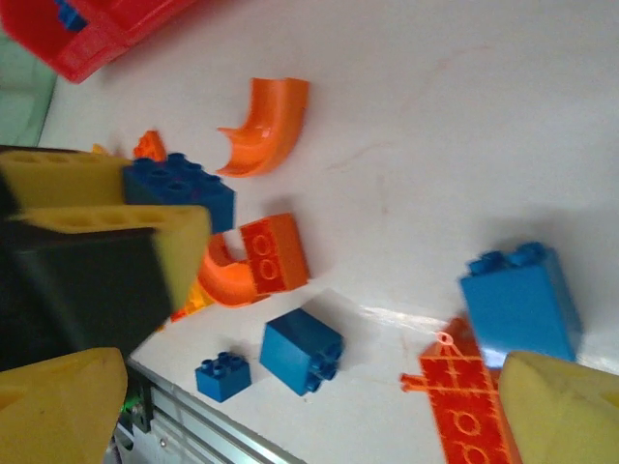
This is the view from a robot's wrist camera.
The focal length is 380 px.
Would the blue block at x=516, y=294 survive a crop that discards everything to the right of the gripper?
no
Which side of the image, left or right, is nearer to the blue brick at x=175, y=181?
left
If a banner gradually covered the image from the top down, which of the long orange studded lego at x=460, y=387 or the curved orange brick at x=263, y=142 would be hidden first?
the curved orange brick
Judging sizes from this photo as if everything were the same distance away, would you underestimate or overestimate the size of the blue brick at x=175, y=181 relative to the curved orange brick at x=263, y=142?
overestimate
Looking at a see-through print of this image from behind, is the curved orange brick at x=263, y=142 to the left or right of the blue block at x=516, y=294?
right
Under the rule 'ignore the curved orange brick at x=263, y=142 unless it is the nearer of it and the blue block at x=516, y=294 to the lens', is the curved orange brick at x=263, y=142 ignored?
yes
